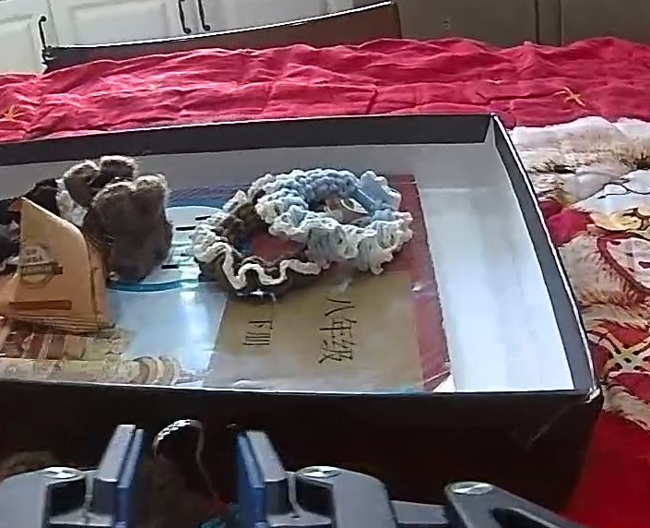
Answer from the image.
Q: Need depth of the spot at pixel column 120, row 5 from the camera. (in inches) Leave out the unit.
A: 70.5
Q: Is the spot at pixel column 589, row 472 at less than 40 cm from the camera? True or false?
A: True
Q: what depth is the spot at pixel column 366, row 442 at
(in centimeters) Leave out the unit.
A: 16.7
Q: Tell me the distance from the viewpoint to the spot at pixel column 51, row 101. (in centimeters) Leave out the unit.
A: 56.7
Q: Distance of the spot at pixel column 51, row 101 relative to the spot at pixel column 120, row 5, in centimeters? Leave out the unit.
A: 139.7
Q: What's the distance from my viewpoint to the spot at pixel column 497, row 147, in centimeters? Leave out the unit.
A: 33.2
